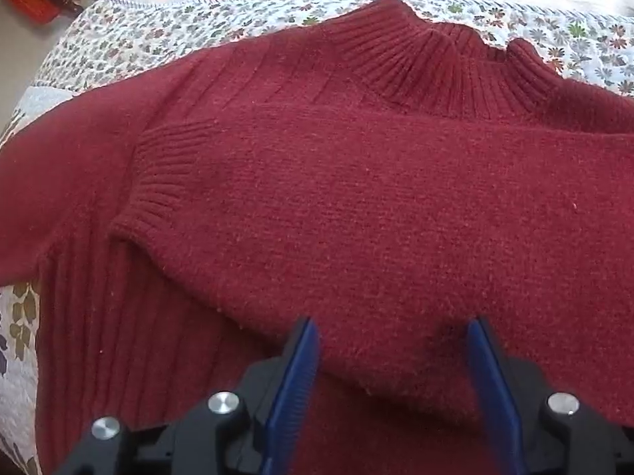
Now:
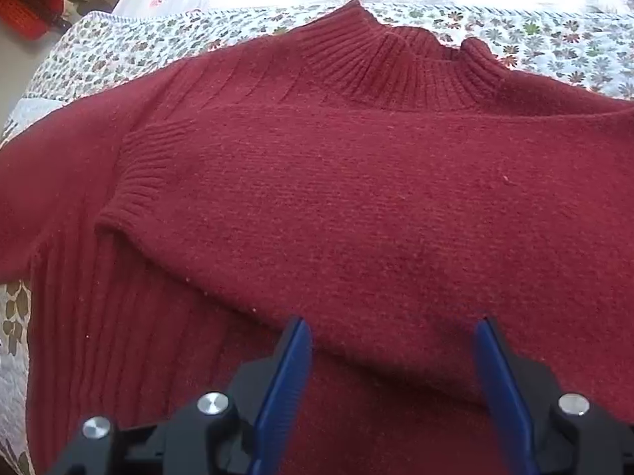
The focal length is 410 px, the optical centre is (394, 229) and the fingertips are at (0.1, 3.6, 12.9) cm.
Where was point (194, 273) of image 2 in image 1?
[225, 301]
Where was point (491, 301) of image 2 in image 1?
[565, 346]
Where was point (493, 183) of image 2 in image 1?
[561, 210]
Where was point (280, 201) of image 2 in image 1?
[325, 222]
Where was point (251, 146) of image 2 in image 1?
[286, 153]
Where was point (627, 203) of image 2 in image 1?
out of view
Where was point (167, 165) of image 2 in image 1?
[189, 171]
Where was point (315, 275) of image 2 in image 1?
[371, 312]
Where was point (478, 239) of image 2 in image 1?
[549, 276]
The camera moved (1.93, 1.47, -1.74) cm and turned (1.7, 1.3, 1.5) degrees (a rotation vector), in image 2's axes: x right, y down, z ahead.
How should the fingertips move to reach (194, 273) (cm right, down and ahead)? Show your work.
Same point in image 1: (225, 301)
Lens distortion: significant, but it mostly cancels in the depth
Without the rotation = (225, 301) rotated by (-1.7, -1.3, -1.5) degrees = (215, 319)
Parallax in y = 319 - 273 = 46 px
Pixels from centre = 319 - 229 = 90 px
Depth = (focal length × move down - pixels from centre × move ahead) / parallax = (410 × 1.47 - 90 × (-1.74)) / 46 = (602.7 - (-156.6)) / 46 = 759.3 / 46 = 16.5 cm
Right of the camera ≈ -8.8 cm
Down from the camera ≈ 2.0 cm
Offset = (right, down, depth) - fingertips = (-8.8, 2.0, 16.5) - (0.1, 3.6, 12.9) = (-8.9, -1.6, 3.6) cm
Between the fingers? no
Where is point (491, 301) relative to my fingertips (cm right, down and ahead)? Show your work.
Same point in image 1: (565, 346)
Lens distortion: too large to triangulate
Depth by eye ≈ 13.8 cm
Right of the camera ≈ 3.4 cm
Down from the camera ≈ 2.5 cm
Offset = (right, down, depth) - fingertips = (3.4, 2.5, 13.8) - (0.1, 3.6, 12.9) = (3.3, -1.1, 0.9) cm
Between the fingers? maybe
